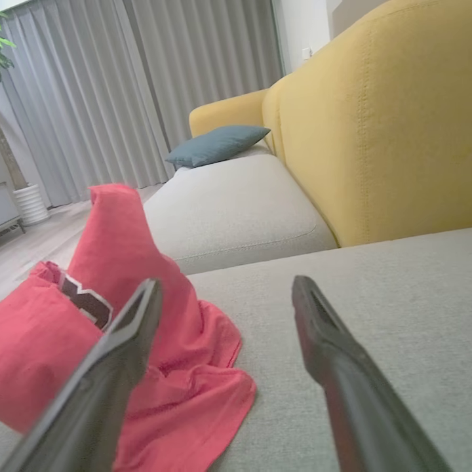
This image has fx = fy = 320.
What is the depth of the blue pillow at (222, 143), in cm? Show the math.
True span ≈ 52.9 cm
Endpoints: (173, 163), (262, 127)
Apparent span = √((262 - 173)² + (163 - 127)²) = 96 px
Distance from the camera = focal length × true span / apparent span = 320 × 52.9 / 96 = 176.3 cm
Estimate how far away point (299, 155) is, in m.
0.990
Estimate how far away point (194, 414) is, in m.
0.213
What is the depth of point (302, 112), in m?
0.852
